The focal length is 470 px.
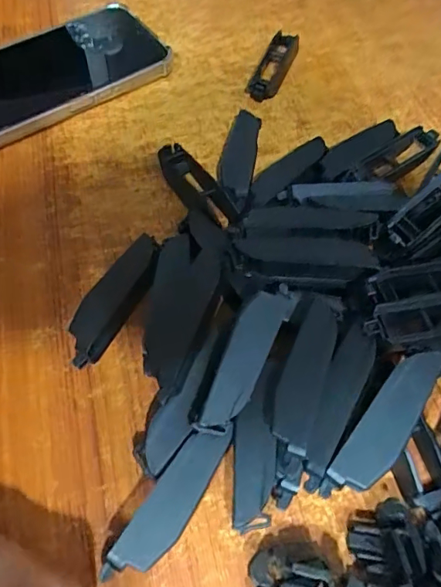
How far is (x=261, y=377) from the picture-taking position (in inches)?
7.98

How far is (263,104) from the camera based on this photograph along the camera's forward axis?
0.318 meters

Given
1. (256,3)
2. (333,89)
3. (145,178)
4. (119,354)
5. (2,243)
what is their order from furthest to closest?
1. (256,3)
2. (333,89)
3. (145,178)
4. (2,243)
5. (119,354)

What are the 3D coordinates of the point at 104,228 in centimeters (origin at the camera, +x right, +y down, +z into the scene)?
(-6.7, -3.8, 26.5)

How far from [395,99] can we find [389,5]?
0.118 meters

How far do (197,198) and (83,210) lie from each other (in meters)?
0.067

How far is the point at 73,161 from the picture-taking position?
286 millimetres

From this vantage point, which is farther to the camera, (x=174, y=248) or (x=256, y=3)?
(x=256, y=3)

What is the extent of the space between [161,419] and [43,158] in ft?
0.603

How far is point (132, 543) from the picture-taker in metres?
0.178

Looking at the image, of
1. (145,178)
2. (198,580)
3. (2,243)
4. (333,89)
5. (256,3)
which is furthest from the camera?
(256,3)

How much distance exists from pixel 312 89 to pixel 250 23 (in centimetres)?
8.8

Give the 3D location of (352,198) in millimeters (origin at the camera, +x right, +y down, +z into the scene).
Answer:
(70, -51, 251)

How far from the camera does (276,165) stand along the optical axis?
0.922ft

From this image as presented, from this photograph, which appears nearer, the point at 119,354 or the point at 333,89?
the point at 119,354

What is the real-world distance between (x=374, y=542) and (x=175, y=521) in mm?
79

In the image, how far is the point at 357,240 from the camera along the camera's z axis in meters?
0.233

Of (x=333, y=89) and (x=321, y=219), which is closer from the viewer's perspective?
(x=321, y=219)

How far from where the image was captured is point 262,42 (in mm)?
357

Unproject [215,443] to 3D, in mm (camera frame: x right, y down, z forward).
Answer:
(-2, 62, 197)

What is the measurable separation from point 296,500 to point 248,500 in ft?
0.093

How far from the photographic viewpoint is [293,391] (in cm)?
19.7

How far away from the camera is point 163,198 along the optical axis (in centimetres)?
27.6
